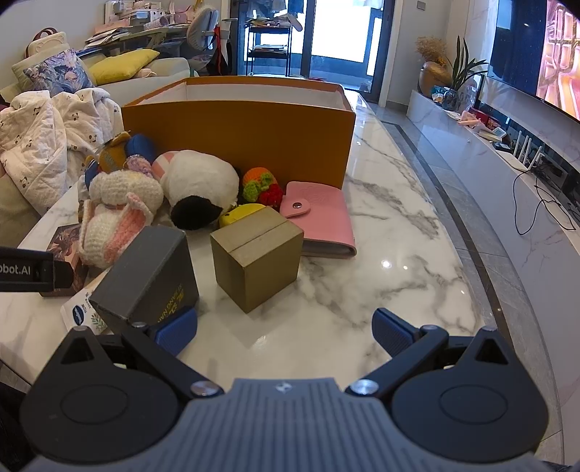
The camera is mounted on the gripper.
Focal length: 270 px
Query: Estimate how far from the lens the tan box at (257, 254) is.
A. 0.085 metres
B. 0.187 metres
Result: B. 0.187 metres
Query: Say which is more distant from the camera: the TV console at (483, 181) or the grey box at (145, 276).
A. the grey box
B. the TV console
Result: B. the TV console
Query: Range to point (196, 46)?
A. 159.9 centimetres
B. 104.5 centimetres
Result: A. 159.9 centimetres
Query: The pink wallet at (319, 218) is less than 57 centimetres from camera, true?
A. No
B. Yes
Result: B. Yes
